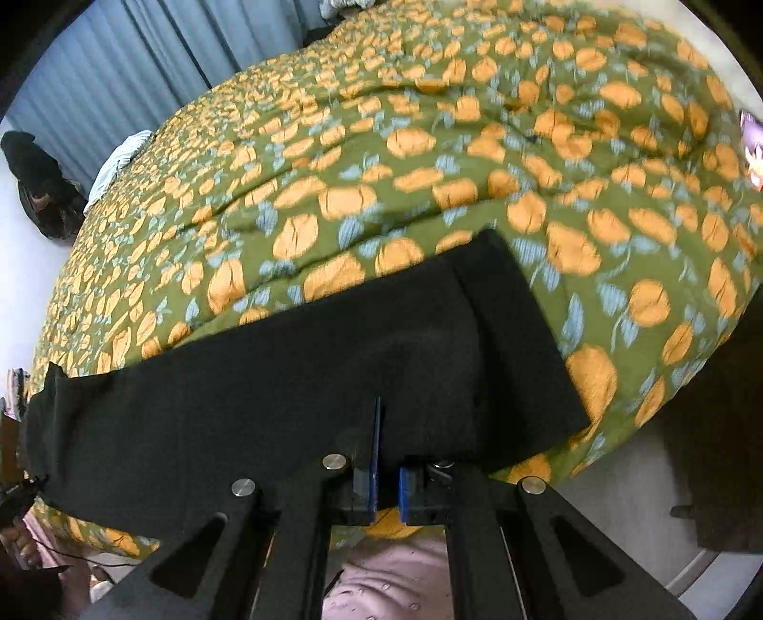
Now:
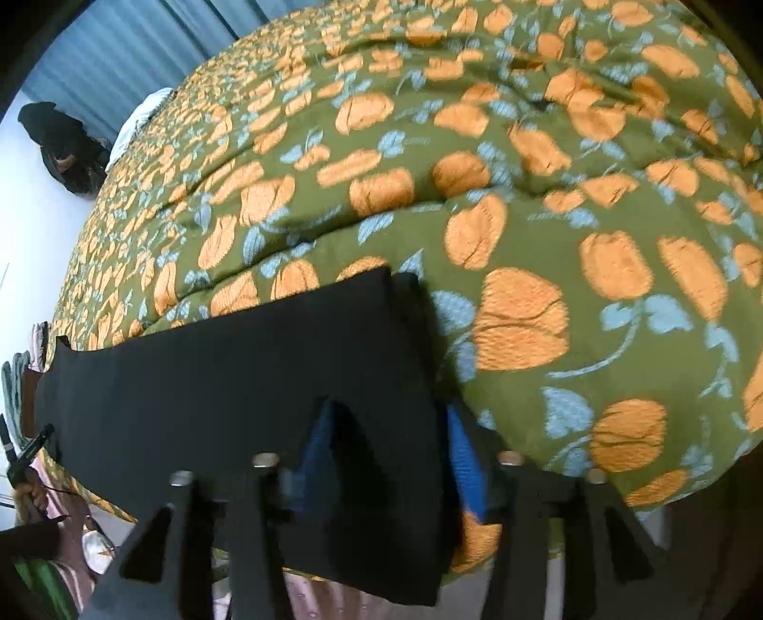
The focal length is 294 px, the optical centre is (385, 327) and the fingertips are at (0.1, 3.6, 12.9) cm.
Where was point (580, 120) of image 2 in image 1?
[562, 148]
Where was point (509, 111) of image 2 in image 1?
[516, 143]
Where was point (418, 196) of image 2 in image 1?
[479, 197]
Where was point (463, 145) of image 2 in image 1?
[498, 166]
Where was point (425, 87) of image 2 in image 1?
[454, 126]
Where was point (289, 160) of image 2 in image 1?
[350, 176]
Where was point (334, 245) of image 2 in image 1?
[426, 227]
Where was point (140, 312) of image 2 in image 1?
[187, 314]
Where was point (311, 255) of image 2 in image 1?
[409, 235]
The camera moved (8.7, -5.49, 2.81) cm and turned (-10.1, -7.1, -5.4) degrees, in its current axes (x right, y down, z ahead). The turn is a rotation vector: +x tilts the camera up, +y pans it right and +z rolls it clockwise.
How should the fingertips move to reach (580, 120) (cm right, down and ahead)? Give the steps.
Same point in image 1: (562, 148)
Lens distortion: too large to triangulate
Depth ~ 13.5 cm
Right of the camera ~ 14.0 cm
Down from the camera ~ -14.8 cm
Offset = (right, down, depth) - fingertips = (14.0, -14.8, 13.5) - (0.1, 3.6, 12.9) = (13.9, -18.4, 0.6) cm
Would the fingertips close on that exact spot? no
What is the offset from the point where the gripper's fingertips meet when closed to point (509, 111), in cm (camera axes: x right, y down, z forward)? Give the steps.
Same point in image 1: (516, 143)
Lens distortion: too large to triangulate
Depth ~ 14.6 cm
Right of the camera ~ 8.4 cm
Down from the camera ~ -14.7 cm
Offset = (right, down, depth) - fingertips = (8.4, -14.7, 14.6) - (0.1, 3.6, 12.9) = (8.3, -18.3, 1.7) cm
Would the fingertips close on that exact spot? no
